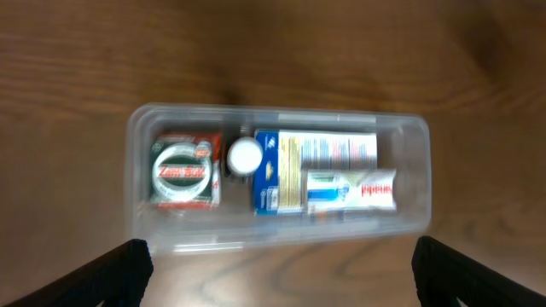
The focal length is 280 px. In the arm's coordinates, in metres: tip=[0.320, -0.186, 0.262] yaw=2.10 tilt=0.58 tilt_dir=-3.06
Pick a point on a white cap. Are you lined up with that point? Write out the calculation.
White cap: at (245, 153)
Where the gripper would land: (218, 194)
Gap right in the picture ≈ 0.020 m
Gap up in the picture ≈ 0.044 m
Picture right, in the arm's axes = (cos(yaw), sin(yaw)) = (cos(2.10), sin(2.10)) = (-0.505, 0.863)
Picture up, in the arm's axes = (-sin(yaw), cos(yaw)) = (-0.863, -0.505)
Move = gap right × picture right + gap up × picture up = 0.020 × (-0.505, 0.863) + 0.044 × (-0.863, -0.505) = (-0.048, -0.005) m
New position = tip + move = (0.320, -0.186) + (-0.048, -0.005) = (0.272, -0.191) m
Distance to move = √((-0.048)² + (-0.005)²) = 0.048 m
Lined up (within 0.02 m)? 0.048 ≥ 0.02, so no
